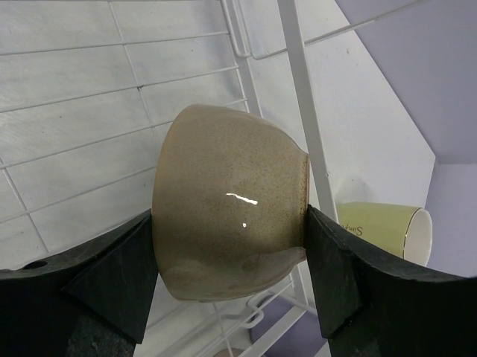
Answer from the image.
Operator: Determine the 3D coordinates of the grid in the camera frame, defined as x right, y up, z backward, and express them in millimetres.
Robot: (-120, 20, -205)
